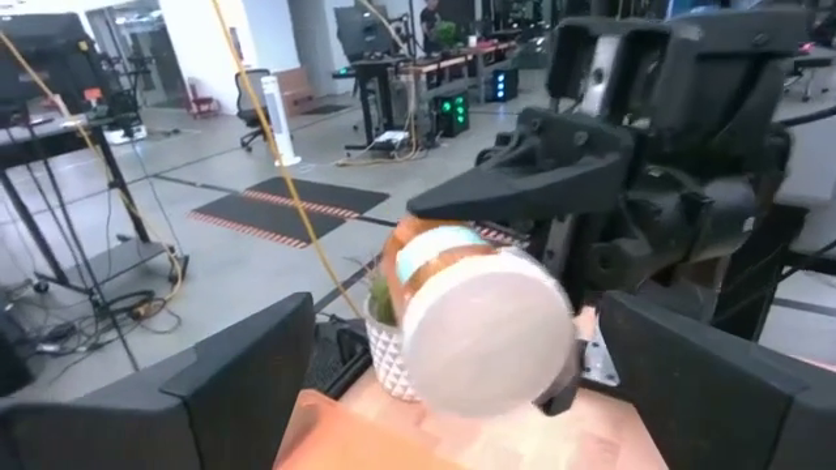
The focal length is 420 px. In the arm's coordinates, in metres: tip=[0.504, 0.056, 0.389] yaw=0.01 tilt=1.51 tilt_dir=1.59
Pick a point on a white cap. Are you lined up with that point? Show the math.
White cap: at (489, 328)
Spot straight below the gripper: (460, 312)
Offset right in the picture ≈ 0.007 m
Offset up in the picture ≈ -0.007 m
Picture right, in the arm's axes = (cos(yaw), sin(yaw)) = (cos(0.01), sin(0.01)) = (1.000, 0.010)
Picture up, in the arm's axes = (-sin(yaw), cos(yaw)) = (-0.010, 1.000)
Move = offset right · picture right + offset up · picture up = 0.007 · (1.000, 0.010) + (-0.007) · (-0.010, 1.000) = (0.007, -0.007) m
Goal = tip + move = (0.504, 0.056) + (0.007, -0.007) = (0.511, 0.049) m
Length of the move = √(0.007² + (-0.007)²) = 0.010 m
Lined up (within 0.02 m)? 0.010 < 0.02, so yes
